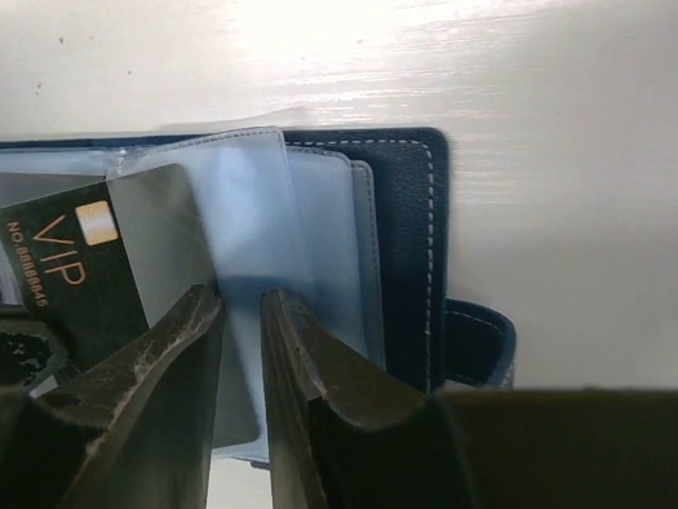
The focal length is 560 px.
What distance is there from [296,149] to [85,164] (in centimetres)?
6.7

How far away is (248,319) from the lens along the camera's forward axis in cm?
14.9

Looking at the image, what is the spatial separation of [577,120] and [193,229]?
0.092 m

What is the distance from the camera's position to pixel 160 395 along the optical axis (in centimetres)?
7.5

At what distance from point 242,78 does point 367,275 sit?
0.058 meters

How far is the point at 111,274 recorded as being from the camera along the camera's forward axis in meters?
0.145

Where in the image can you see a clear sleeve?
[251,211]

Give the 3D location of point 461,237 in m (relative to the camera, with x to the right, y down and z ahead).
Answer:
(0.027, -0.004, 0.133)

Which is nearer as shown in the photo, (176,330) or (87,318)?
(176,330)

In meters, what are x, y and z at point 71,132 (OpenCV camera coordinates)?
(-0.082, -0.037, 0.159)

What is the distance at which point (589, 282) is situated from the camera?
0.421 feet

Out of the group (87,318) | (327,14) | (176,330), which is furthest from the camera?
(87,318)

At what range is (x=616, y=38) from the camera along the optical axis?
11.2 cm

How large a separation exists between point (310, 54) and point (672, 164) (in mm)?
77

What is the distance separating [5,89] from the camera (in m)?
0.162

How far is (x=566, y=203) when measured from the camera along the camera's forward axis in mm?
124

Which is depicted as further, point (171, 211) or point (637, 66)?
point (171, 211)

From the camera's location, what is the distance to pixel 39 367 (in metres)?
0.143
